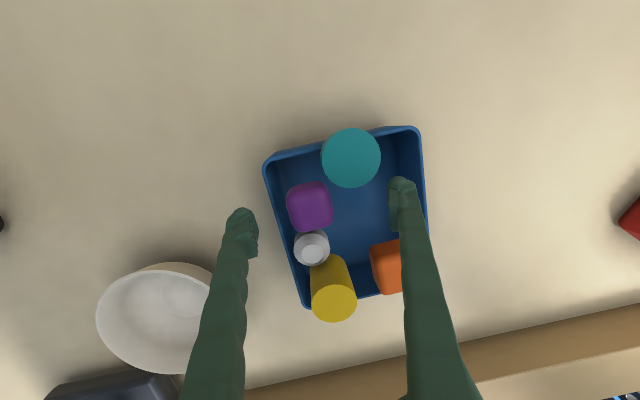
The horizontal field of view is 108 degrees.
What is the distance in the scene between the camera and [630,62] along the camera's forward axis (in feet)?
0.72

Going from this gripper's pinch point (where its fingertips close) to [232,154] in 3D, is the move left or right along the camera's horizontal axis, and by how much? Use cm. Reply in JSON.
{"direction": "left", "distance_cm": 8.2}

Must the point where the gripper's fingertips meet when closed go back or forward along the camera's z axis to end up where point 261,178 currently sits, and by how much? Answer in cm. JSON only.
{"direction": "forward", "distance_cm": 5.3}

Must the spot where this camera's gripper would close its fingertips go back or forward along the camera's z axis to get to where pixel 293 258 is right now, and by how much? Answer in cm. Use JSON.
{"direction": "forward", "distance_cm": 2.9}

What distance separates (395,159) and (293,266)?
13.7 cm

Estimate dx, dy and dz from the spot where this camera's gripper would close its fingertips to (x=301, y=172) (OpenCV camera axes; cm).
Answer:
(-1.8, -3.2, 5.1)

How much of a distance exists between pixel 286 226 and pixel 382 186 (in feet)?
0.34

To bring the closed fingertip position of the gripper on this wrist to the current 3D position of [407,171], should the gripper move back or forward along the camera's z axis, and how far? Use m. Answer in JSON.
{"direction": "forward", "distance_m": 0.030}

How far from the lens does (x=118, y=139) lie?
20.7 cm

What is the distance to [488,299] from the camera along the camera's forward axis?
0.956 ft

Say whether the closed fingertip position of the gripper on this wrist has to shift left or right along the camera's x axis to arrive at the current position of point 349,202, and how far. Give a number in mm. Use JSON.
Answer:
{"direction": "right", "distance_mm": 30}

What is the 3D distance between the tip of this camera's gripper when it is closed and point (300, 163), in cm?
6.5

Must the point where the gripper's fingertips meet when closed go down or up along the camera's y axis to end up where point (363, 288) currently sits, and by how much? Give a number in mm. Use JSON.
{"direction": "down", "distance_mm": 78}

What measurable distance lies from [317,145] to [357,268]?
0.465 feet

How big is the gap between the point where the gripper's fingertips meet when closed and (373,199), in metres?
0.08

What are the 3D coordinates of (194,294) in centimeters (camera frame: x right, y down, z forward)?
(-13.5, 10.2, 25.1)

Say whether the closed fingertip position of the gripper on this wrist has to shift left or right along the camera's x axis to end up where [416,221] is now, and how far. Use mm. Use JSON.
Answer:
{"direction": "right", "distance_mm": 46}

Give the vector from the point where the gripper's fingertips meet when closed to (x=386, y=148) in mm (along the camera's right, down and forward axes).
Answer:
(63, -55, 50)

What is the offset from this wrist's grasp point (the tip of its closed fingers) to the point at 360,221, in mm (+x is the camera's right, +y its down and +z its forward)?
(42, 17, 70)

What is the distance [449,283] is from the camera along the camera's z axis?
280 mm
